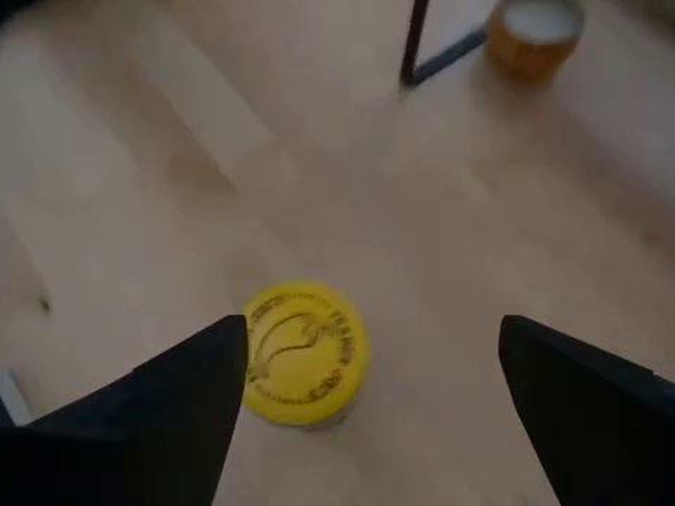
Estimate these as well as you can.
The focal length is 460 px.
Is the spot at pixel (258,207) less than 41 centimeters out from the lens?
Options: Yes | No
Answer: Yes
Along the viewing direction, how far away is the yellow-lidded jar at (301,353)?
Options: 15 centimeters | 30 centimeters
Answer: 15 centimeters
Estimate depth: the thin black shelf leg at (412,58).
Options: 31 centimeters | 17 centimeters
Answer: 31 centimeters
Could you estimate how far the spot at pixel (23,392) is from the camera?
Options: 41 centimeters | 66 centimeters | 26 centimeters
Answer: 26 centimeters
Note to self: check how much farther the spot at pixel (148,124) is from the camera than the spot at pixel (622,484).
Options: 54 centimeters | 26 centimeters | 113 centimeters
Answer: 26 centimeters
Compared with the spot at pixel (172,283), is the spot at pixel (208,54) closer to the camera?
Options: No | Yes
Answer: No
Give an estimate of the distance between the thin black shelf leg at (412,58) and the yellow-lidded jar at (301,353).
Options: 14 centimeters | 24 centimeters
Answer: 24 centimeters
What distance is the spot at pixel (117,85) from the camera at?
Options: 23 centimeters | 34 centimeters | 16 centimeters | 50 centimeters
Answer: 34 centimeters
